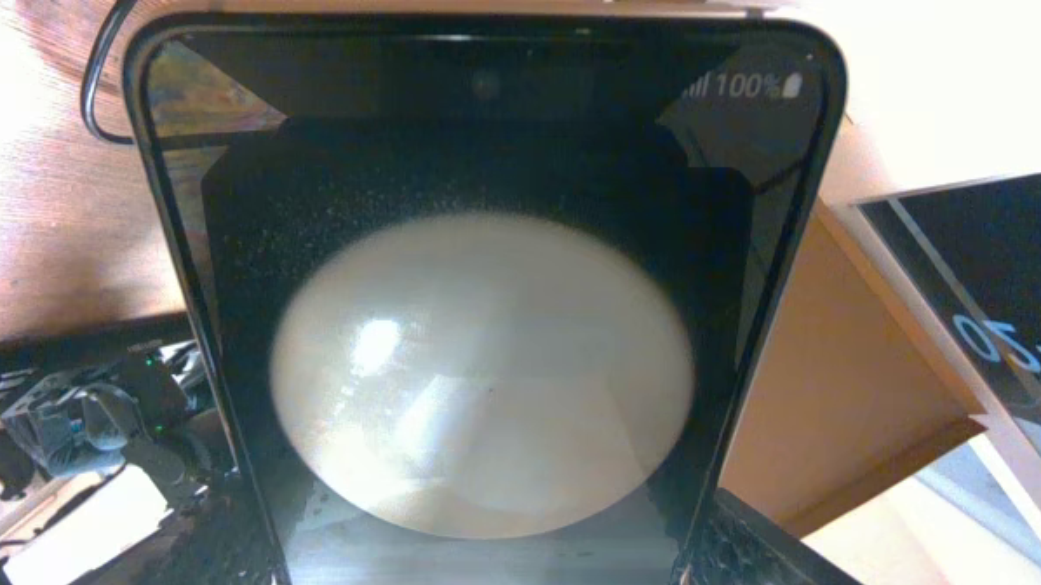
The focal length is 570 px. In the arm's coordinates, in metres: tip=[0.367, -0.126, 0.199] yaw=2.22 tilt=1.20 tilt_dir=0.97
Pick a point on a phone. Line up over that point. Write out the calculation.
Phone: at (486, 197)
Spot straight below the gripper: (484, 514)
Gap right in the picture ~ 0.029 m
Gap up in the picture ~ 0.030 m
Picture right, in the arm's axes = (cos(yaw), sin(yaw)) = (cos(2.22), sin(2.22)) = (-0.605, 0.797)
Picture up, in the arm's axes = (-sin(yaw), cos(yaw)) = (-0.797, -0.605)
Move = gap right * picture right + gap up * picture up = 0.029 * (-0.605, 0.797) + 0.030 * (-0.797, -0.605) = (-0.041, 0.005) m
New position = tip + move = (0.367, -0.126) + (-0.041, 0.005) = (0.326, -0.121) m
Distance to move = sqrt((-0.041)**2 + 0.005**2) = 0.041 m
Lined up already (within 0.02 m)? 0.041 >= 0.02, so no
